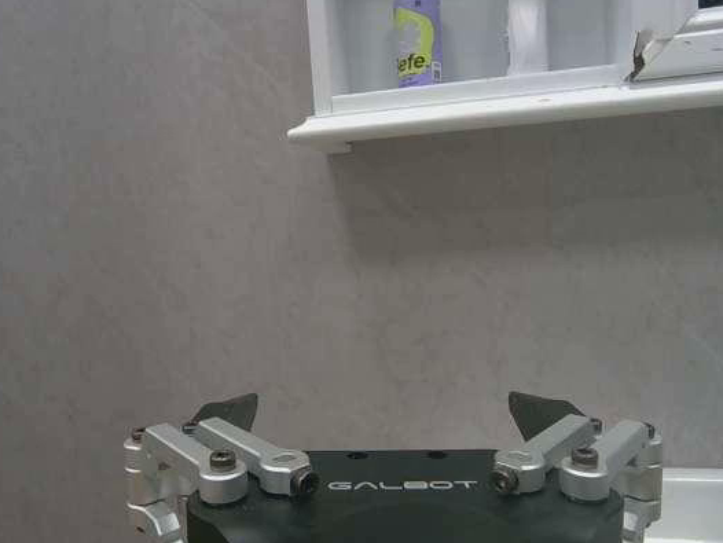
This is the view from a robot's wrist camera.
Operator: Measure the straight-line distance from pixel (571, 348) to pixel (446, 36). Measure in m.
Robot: 0.354 metres
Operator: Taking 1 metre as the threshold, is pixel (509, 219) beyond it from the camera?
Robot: no
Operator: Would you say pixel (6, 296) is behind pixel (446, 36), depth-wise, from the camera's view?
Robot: yes
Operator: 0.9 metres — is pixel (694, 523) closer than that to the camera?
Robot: yes
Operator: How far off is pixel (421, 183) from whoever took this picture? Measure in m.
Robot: 0.588 metres
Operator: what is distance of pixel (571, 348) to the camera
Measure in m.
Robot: 0.578 metres
